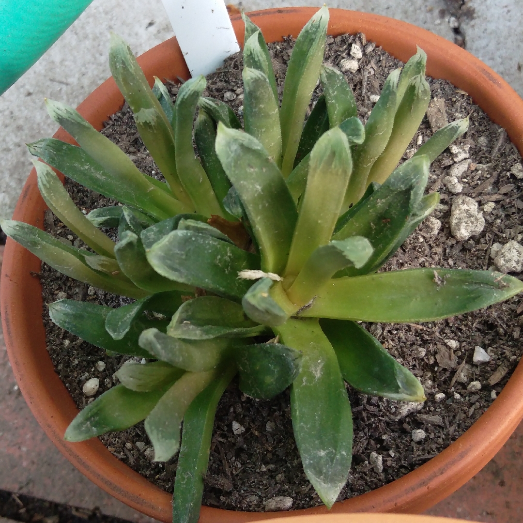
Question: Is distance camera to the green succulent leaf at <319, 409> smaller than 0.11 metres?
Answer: no

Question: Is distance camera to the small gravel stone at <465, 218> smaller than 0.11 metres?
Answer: no

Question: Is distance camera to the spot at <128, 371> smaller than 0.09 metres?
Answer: no

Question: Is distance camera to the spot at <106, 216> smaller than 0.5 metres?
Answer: yes

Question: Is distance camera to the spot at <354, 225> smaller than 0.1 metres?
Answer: no

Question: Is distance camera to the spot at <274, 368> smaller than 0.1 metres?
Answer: no

